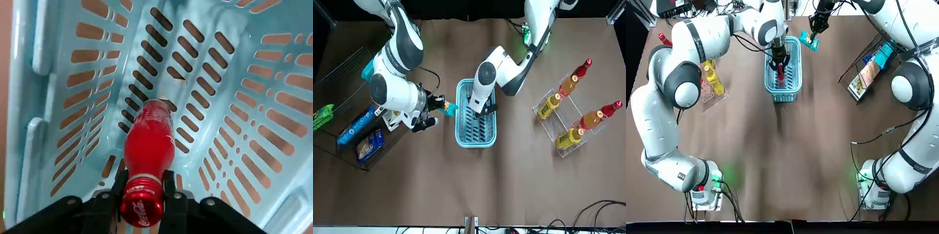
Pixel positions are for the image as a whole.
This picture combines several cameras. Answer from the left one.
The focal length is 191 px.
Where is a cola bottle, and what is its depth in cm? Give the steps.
Position in the image: (147, 146)
Endpoints: (124, 162), (171, 164)
Size in pixels = √((171 - 124)² + (164 - 162)²) = 47 px
True size ≈ 4.1 cm
Distance from the camera = focal length × true size / size in pixels = 191 × 4.1 / 47 = 16.7 cm
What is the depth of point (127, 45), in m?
0.257
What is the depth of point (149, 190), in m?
0.117
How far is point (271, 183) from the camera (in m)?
0.178
